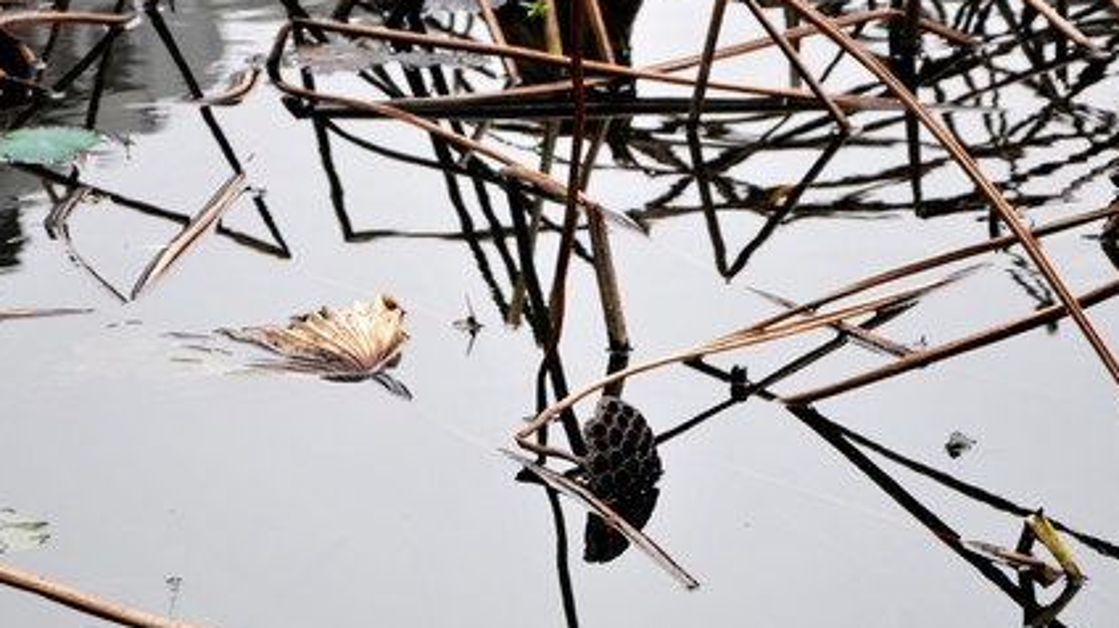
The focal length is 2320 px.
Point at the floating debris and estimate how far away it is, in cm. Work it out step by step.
Location: (336, 341)
Edges: (228, 336), (405, 339)
Size in pixels = sqrt((405 - 228)^2 + (339 - 336)^2) = 177 px
Actual size ≈ 17.6 cm
Distance from the camera = focal length * actual size / size in pixels = 2320 * 17.6 / 177 = 230.7 cm
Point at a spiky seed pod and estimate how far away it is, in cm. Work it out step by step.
Location: (618, 452)
Edges: (613, 397), (626, 500)
Size in pixels = sqrt((626 - 613)^2 + (500 - 397)^2) = 104 px
Actual size ≈ 9.3 cm
Distance from the camera = focal length * actual size / size in pixels = 2320 * 9.3 / 104 = 207.5 cm
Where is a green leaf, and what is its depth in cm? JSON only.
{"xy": [40, 143], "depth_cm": 295.3}
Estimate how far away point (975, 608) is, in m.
1.914
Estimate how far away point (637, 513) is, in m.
2.053
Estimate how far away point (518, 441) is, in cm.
211.6
